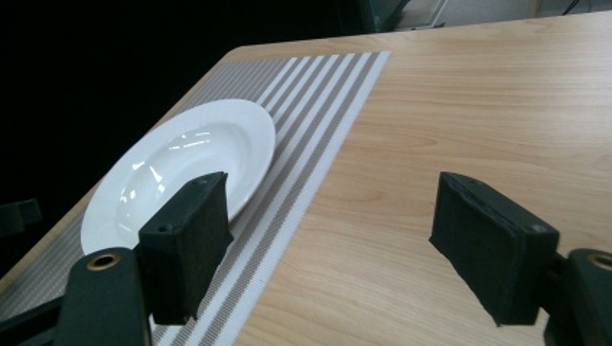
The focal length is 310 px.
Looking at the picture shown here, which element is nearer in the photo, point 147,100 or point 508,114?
point 508,114

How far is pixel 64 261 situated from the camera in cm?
34.1

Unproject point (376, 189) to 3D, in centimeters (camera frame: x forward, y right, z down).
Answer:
(25.0, 5.6, 1.3)

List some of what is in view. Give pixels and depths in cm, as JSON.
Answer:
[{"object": "plate", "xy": [181, 173], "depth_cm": 35.0}]

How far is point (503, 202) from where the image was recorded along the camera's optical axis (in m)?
0.08

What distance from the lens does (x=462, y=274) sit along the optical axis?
8.6cm

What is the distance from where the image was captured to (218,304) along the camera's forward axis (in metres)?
0.23

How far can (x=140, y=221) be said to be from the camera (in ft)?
1.03

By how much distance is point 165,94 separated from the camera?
1089 millimetres

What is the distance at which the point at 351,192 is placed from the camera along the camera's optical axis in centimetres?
25.7

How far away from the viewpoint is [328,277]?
0.22 metres

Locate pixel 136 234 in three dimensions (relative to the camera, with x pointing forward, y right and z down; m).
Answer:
(0.297, -0.161, 0.059)

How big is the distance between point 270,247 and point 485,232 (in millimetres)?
195

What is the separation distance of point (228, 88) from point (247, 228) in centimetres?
26.3

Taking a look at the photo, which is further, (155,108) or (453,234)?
(155,108)

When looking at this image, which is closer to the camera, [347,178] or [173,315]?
[173,315]

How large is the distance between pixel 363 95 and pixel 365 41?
0.12 meters

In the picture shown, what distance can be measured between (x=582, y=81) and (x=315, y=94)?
24.1 centimetres
